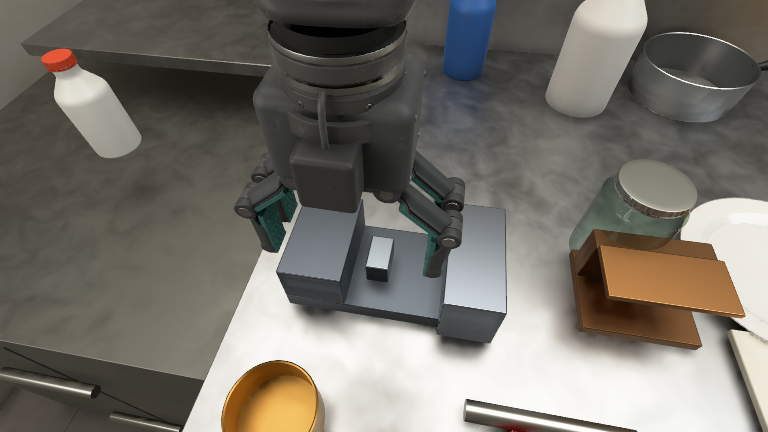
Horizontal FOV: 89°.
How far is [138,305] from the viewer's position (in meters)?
0.645

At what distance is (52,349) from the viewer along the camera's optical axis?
1.973 ft

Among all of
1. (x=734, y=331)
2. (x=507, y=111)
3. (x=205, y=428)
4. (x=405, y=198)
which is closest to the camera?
(x=405, y=198)

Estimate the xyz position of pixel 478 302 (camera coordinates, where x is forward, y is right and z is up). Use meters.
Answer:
(0.434, 0.105, -0.096)

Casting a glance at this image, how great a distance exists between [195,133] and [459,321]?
0.762 m

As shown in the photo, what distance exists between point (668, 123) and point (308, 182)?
2.714 ft

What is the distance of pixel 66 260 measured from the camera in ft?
2.299

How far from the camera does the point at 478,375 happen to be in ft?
1.550

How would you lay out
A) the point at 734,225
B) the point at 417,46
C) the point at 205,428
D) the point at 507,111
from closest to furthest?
1. the point at 205,428
2. the point at 734,225
3. the point at 507,111
4. the point at 417,46

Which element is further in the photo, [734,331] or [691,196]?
[734,331]

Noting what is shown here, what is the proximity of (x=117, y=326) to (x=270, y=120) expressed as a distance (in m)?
0.606

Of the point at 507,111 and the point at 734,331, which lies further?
the point at 507,111

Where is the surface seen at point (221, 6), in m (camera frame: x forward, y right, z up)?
(1.014, -0.420, 0.542)

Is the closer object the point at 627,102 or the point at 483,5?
the point at 483,5

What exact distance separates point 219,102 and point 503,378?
89.6cm

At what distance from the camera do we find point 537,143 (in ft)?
2.381

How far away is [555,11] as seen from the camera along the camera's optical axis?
2.756 feet

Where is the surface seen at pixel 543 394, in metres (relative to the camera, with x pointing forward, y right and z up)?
(0.458, 0.186, -0.209)

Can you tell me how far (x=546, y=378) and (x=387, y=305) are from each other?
209 millimetres

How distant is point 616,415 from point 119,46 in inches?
45.45

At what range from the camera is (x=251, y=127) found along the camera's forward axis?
3.024ft

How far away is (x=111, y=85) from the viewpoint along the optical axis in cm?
103.7

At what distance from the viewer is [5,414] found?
1264 mm
